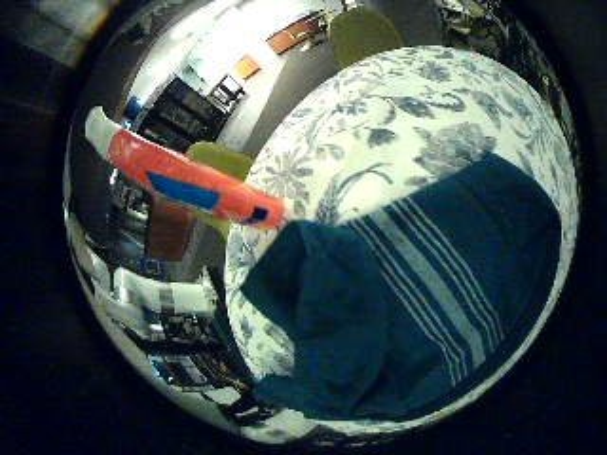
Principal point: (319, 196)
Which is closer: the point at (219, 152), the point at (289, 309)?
The point at (289, 309)

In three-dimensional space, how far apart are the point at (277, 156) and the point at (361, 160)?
14.8 centimeters

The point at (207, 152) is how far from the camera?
53.3 centimeters

